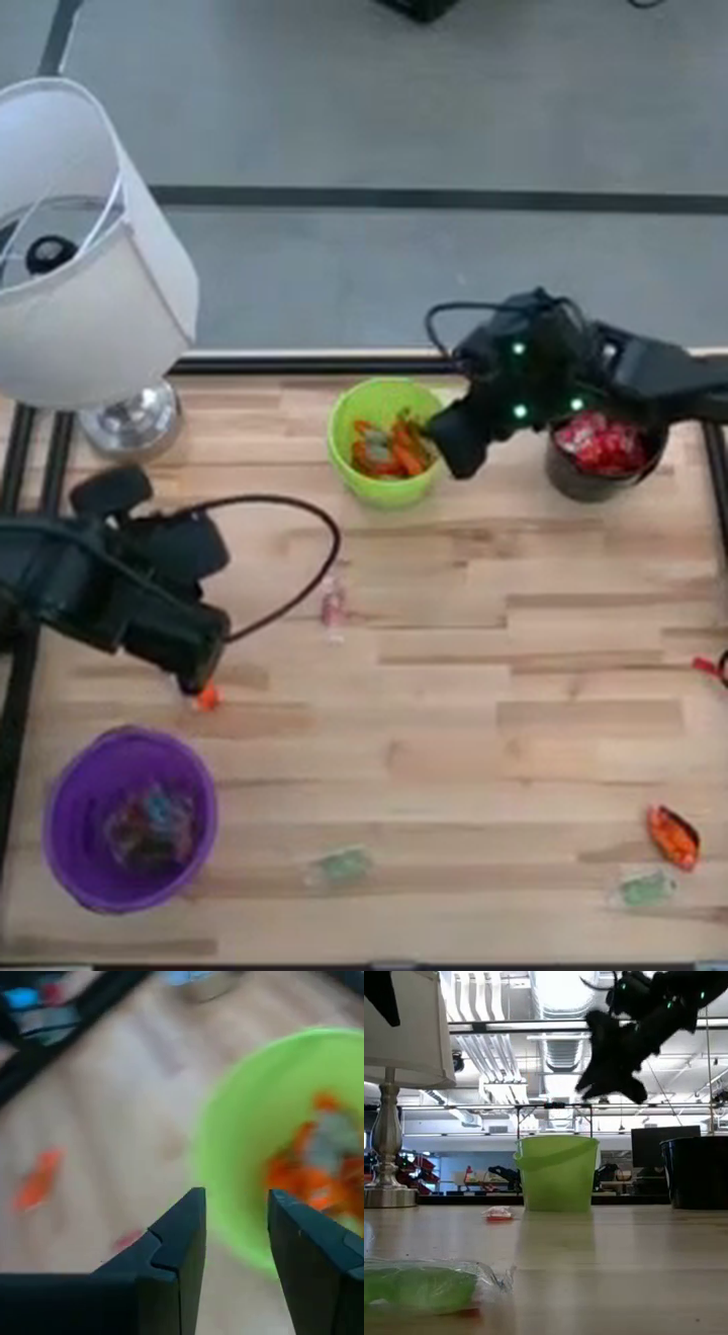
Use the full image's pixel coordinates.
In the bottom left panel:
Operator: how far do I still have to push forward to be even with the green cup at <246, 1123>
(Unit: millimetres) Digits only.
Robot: 146
